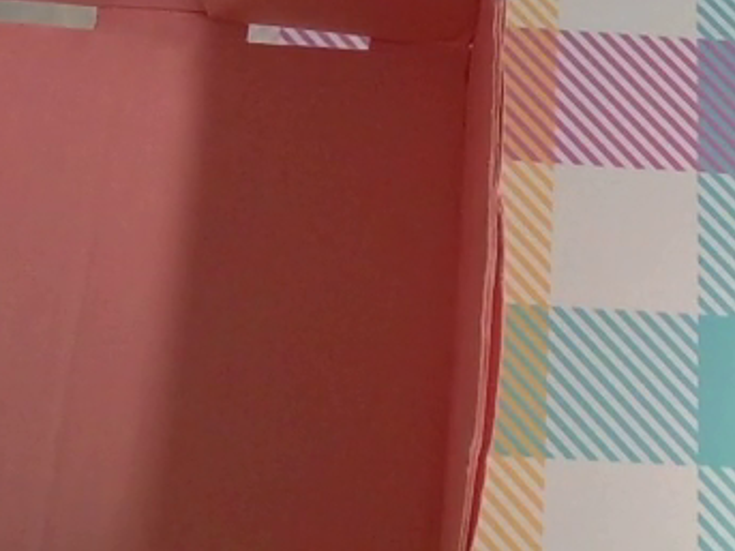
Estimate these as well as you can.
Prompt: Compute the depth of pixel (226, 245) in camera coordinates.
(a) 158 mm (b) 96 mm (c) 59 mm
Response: a

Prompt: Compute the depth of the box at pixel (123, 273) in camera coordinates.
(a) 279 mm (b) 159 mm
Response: b

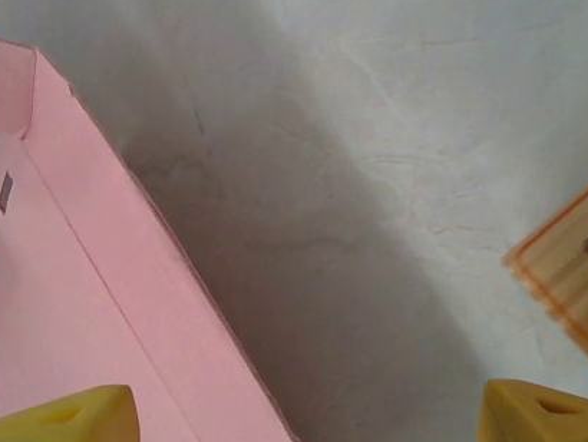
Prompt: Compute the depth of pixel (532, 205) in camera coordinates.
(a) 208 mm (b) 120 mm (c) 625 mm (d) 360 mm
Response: b

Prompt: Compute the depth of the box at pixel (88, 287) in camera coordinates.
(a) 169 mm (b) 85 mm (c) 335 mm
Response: a

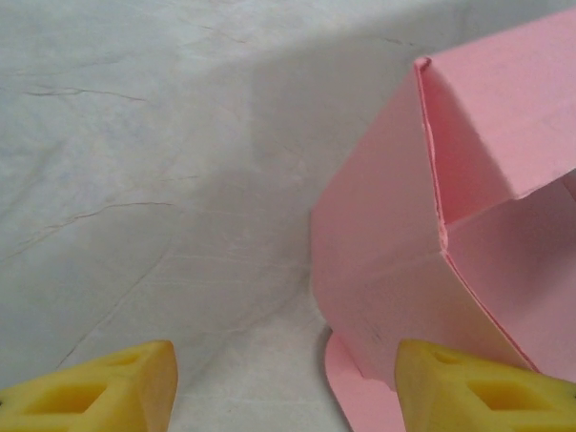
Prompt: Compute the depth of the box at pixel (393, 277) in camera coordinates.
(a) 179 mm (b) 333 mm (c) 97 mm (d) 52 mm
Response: c

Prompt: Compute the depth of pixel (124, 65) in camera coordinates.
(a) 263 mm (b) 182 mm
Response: b

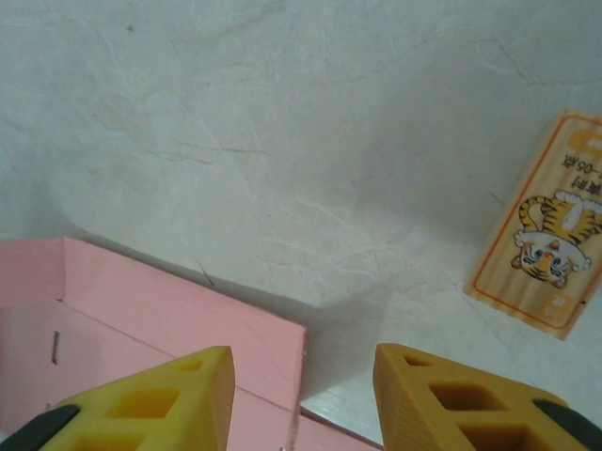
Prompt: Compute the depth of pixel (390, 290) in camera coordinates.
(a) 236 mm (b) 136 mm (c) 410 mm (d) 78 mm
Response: b

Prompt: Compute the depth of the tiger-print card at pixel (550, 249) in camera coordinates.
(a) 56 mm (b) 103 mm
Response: b

